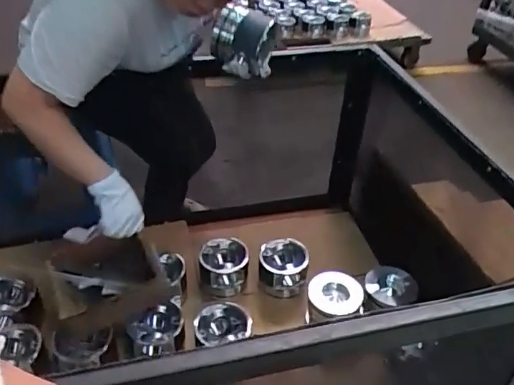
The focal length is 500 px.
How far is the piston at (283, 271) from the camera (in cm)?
117.1
